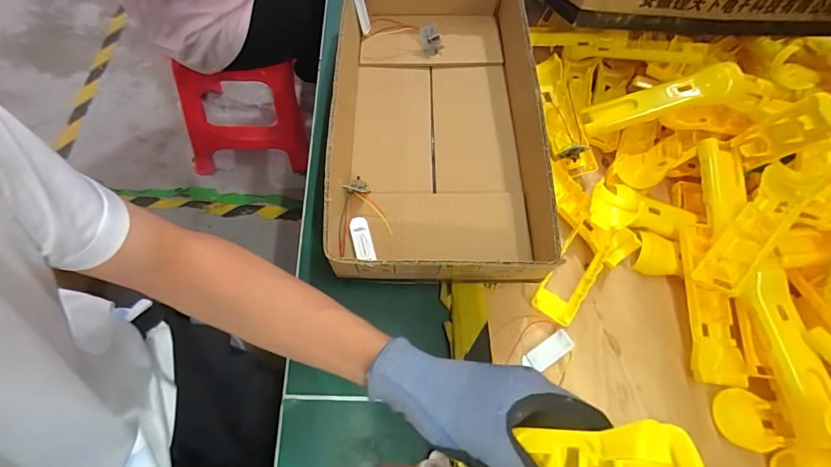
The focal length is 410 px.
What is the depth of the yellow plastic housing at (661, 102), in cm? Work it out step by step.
Edges: (584, 130), (744, 75)
Real size ≈ 20.2 cm
Size in pixels = √((744 − 584)² + (130 − 75)²) = 169 px
Distance = focal length × real size ÷ size in pixels = 410 × 20.2 ÷ 169 = 49.0 cm
